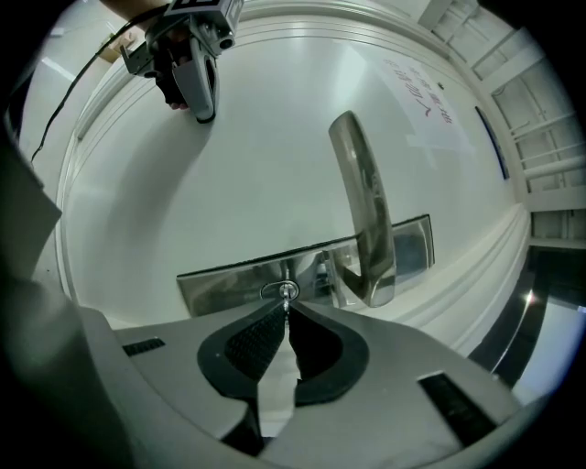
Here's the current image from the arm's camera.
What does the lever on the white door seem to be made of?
It seems to be made of shiny metal.
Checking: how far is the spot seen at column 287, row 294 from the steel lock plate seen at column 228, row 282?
roughly 63 millimetres
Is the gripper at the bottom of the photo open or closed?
It looks closed, with its fingertips brought together around something small and metallic.
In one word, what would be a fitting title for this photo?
Unlocking
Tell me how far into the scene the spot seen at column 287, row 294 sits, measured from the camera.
roughly 136 millimetres
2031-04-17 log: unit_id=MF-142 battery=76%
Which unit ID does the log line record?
The log line records the unit ID MF-142.
